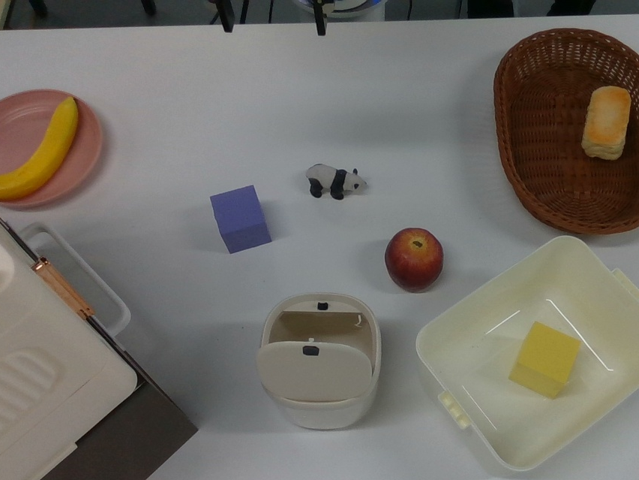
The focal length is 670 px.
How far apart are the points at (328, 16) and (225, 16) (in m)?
0.099
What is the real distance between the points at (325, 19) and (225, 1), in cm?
9.6
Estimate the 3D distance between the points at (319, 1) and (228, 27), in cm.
10.1
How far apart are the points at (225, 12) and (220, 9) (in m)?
0.006
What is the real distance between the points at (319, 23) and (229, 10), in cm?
9.0
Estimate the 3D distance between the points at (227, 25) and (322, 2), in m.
0.104
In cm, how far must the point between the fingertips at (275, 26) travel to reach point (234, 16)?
4.2
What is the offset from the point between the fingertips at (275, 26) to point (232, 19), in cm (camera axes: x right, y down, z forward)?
-4.2, -0.4, -0.6
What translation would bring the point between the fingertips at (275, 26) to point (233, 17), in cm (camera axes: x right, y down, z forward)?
-4.2, -0.9, 0.1
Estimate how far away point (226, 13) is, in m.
0.643
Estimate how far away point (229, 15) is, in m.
0.650
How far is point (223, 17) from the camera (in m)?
0.644
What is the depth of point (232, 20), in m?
0.658
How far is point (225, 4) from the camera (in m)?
0.635
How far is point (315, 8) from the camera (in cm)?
62.6
